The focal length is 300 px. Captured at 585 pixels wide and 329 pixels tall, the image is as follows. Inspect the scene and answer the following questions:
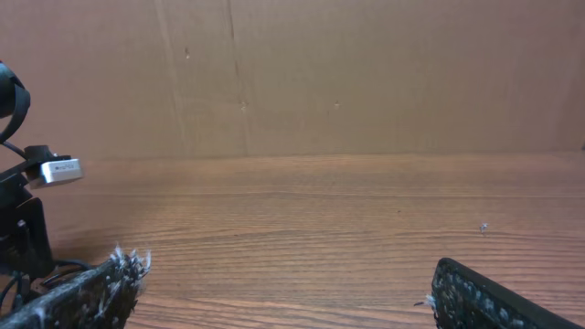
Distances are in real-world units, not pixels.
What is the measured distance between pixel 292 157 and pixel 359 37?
0.881 feet

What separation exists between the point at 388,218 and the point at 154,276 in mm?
315

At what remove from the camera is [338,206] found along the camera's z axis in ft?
1.504

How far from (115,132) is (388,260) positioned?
641 mm

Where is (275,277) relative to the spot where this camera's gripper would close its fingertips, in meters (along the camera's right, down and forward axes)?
(-0.016, 0.096, 0.244)

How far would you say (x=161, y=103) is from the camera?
0.637m

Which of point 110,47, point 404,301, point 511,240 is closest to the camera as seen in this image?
point 404,301

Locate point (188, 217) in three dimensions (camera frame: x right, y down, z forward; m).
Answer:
(-0.158, 0.085, 0.463)

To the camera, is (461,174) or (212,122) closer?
(461,174)

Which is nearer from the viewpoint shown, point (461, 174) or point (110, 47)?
point (461, 174)

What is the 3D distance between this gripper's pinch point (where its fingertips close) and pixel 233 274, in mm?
277

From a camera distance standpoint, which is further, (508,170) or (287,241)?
(508,170)

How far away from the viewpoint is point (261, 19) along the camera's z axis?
545mm

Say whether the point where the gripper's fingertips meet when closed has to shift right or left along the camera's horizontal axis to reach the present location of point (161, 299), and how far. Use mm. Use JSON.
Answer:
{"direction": "left", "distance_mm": 140}

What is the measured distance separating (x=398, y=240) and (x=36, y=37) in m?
0.792

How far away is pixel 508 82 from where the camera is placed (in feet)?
1.764

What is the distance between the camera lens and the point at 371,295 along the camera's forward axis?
30.5 centimetres

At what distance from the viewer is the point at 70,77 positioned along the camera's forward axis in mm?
637

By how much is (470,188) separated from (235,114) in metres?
0.457

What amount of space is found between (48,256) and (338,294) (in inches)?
11.99

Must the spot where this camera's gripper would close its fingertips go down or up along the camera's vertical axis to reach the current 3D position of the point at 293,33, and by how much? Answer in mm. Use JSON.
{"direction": "up", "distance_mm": 275}

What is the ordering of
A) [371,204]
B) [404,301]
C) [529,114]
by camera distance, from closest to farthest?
[404,301] < [371,204] < [529,114]

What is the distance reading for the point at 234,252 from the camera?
0.380 meters

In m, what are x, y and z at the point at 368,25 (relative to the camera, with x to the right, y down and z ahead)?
(0.141, -0.246, 0.527)

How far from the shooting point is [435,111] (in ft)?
1.886

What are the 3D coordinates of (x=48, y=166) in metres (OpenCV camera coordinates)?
(-0.263, 0.004, 0.321)

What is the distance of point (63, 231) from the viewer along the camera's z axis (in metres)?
0.450
